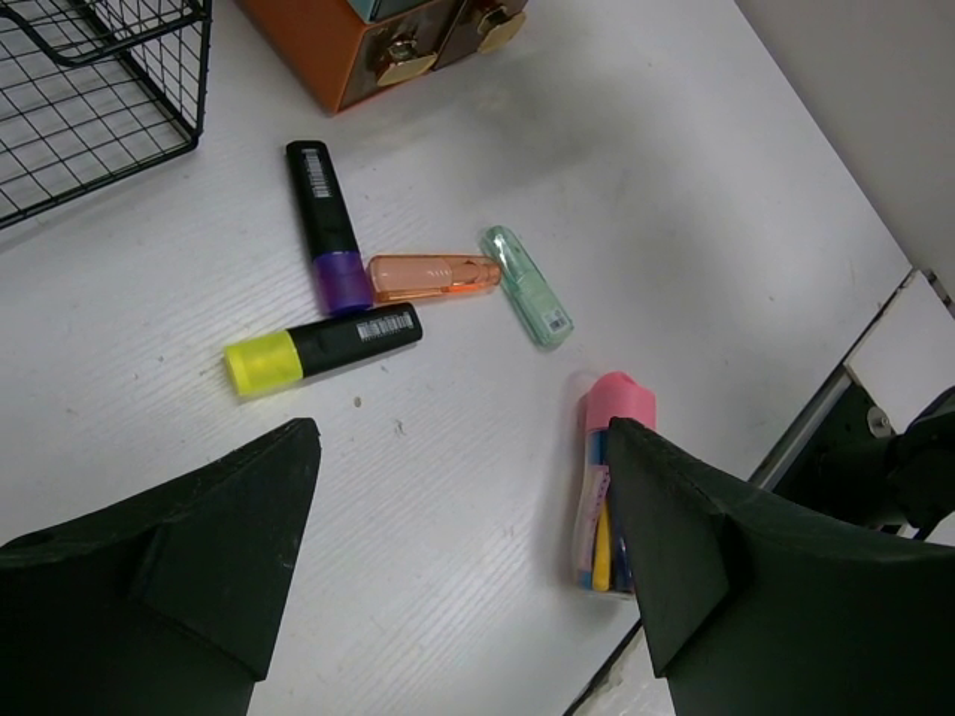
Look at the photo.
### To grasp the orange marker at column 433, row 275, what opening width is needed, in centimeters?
2.6

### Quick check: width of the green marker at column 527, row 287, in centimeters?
2.7

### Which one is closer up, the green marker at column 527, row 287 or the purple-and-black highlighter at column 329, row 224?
purple-and-black highlighter

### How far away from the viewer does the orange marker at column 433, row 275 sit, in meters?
0.343

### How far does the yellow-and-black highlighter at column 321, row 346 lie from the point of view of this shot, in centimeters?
30.1

